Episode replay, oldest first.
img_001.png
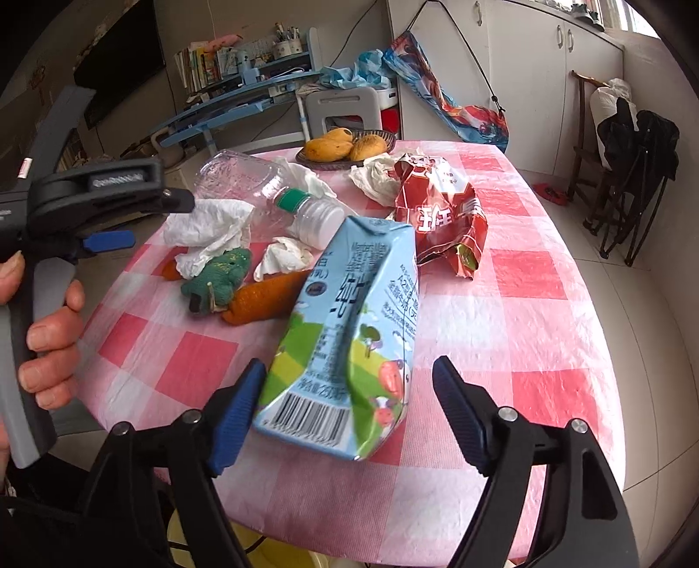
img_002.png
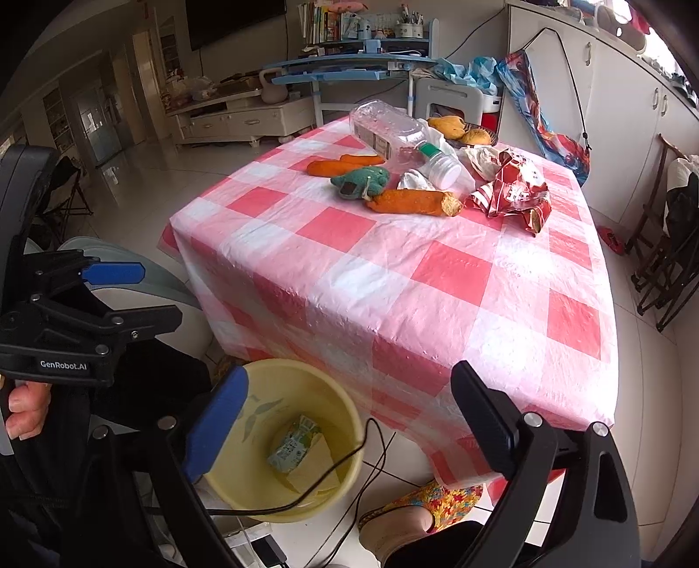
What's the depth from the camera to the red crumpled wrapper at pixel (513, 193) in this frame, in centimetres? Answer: Roughly 25.3 cm.
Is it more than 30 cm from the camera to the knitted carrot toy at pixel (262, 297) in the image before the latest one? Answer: no
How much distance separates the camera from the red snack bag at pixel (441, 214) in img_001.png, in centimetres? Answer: It's about 20.6 cm away.
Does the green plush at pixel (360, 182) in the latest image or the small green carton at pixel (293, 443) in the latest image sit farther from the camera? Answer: I'd go with the small green carton.
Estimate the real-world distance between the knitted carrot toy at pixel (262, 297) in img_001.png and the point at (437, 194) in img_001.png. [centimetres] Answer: The distance is about 16.1 cm.
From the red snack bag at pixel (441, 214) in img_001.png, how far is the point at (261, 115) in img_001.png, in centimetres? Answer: It comes to 148.0 cm.
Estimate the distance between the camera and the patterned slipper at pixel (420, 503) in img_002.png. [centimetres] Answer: That's 33.0 cm.
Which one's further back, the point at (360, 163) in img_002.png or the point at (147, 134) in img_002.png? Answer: The more distant is the point at (147, 134) in img_002.png.
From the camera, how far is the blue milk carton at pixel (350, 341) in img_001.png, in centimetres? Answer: 9.9 cm or so.
